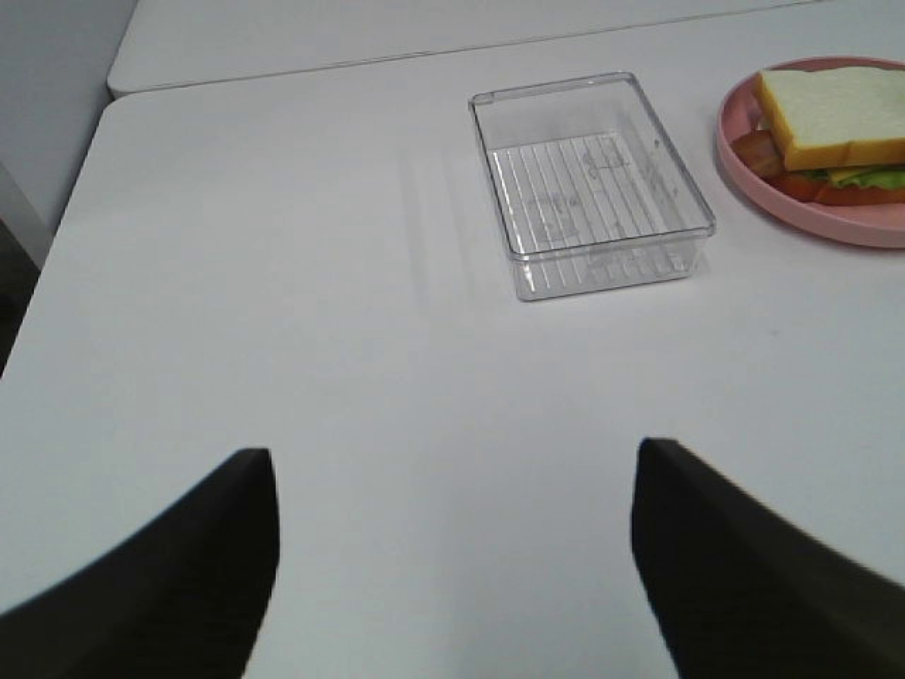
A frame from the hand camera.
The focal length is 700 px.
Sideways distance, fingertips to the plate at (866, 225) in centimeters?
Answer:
right by 27.8 cm
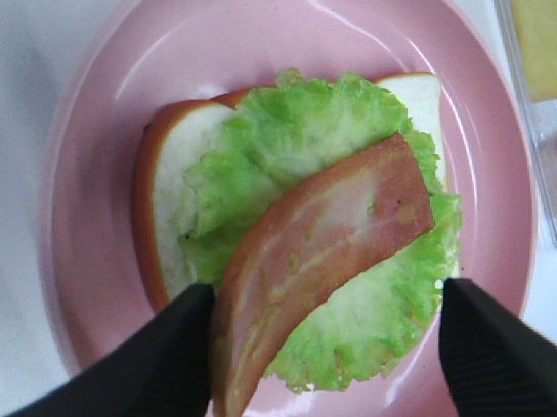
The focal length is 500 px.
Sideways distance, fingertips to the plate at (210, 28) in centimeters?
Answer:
left by 4.0 cm
